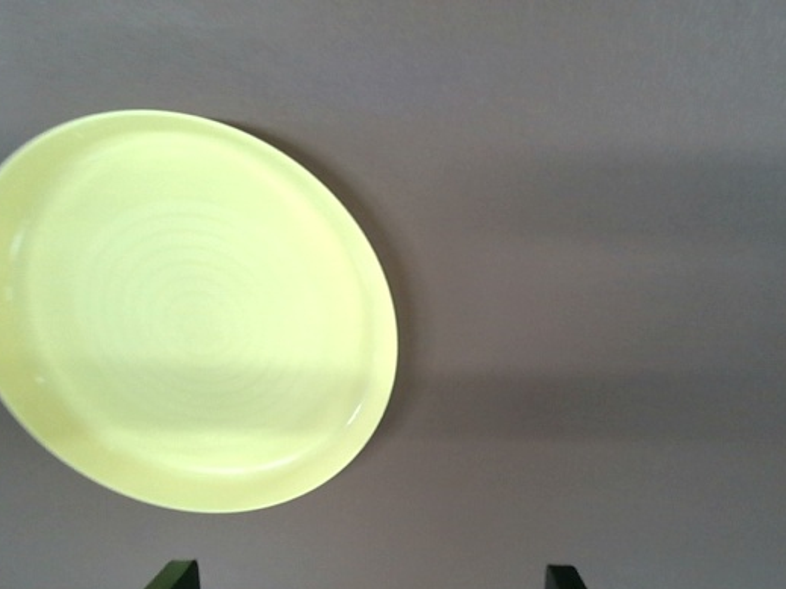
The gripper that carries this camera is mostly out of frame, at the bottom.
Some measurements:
The left/right displacement of the yellow plate at (176, 302) relative to the tool tip is 9.6 cm left.
Looking down the gripper's axis, the fingertips are behind the yellow plate at (176, 302) by 10.8 cm.
In the gripper's frame, the yellow plate at (176, 302) sits relative to its pointing line, up or down, at 7.6 cm up.
